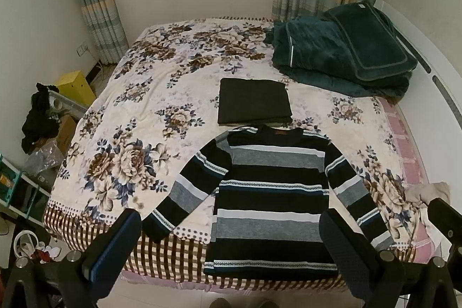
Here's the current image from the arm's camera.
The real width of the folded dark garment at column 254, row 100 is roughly 30.9 cm.
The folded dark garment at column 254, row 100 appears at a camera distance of 91.2 cm.
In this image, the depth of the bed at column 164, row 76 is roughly 109.9 cm.
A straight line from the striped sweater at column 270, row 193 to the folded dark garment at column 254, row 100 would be 40.5 cm long.
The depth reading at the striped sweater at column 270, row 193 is 72.5 cm.
